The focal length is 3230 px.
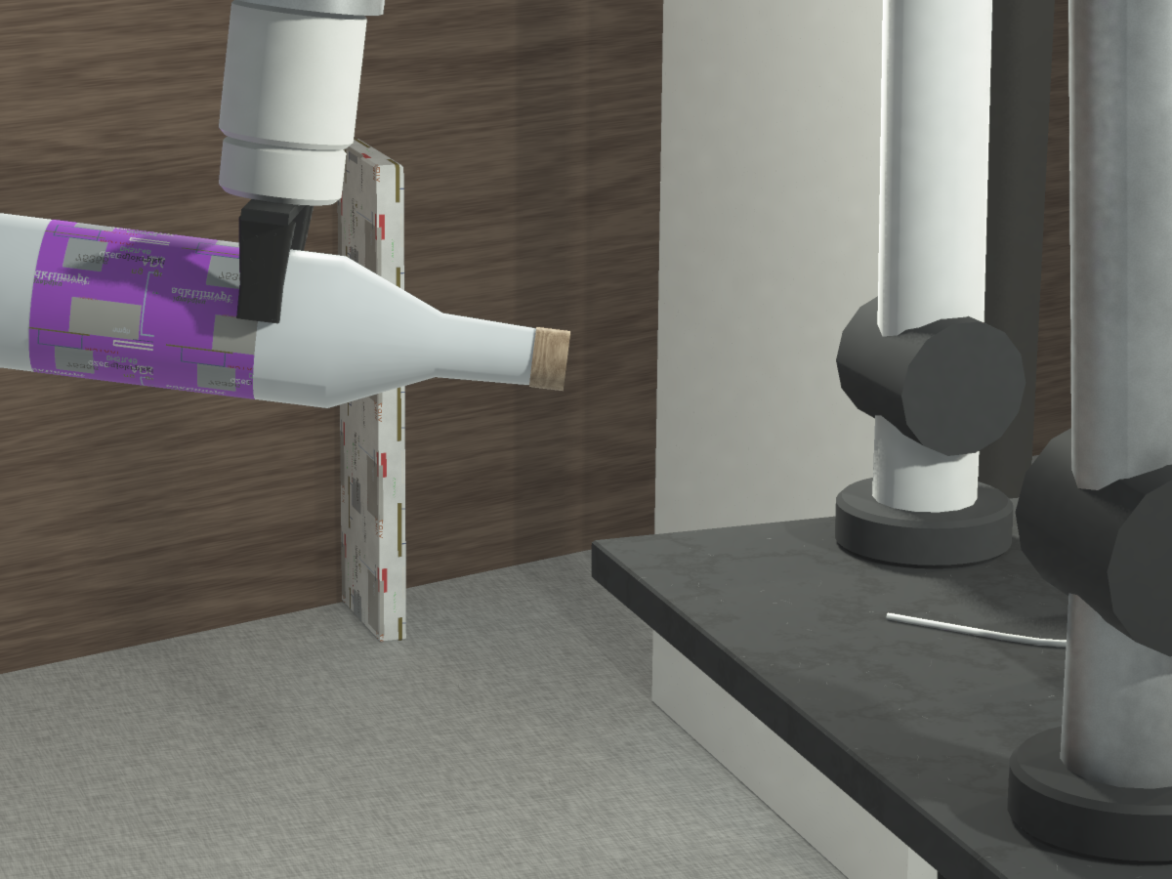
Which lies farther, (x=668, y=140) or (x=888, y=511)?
(x=668, y=140)

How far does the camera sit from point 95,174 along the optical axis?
4623 mm

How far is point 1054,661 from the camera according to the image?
2.09 meters

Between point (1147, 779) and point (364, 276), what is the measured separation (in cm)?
53.8

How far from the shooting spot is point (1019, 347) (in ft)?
12.54

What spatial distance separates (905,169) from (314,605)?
9.496 feet

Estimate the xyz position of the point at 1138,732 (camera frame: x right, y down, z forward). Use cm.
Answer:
(30.5, 16.1, 178.0)

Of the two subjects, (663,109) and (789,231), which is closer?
(789,231)

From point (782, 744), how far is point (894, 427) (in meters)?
1.94

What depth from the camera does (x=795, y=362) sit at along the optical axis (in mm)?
4037

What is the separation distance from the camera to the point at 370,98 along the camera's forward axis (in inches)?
191.77

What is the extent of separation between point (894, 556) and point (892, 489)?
0.166 ft

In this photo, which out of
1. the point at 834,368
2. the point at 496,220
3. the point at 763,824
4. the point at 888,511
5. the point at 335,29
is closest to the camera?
the point at 335,29

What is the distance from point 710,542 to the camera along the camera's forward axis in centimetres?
233.5

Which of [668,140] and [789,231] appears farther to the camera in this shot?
[668,140]

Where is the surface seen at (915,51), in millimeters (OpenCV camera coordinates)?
(226, -266, 2208)

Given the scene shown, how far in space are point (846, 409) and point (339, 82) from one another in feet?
7.84

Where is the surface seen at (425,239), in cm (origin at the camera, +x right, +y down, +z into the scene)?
(-24.8, -30.9, 498.9)

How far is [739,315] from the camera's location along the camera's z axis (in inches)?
165.15

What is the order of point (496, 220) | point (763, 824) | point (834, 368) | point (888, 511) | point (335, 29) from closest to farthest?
point (335, 29) → point (888, 511) → point (834, 368) → point (763, 824) → point (496, 220)

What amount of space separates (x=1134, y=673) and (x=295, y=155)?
558mm

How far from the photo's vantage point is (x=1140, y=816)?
1.76m

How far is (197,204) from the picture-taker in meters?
4.73
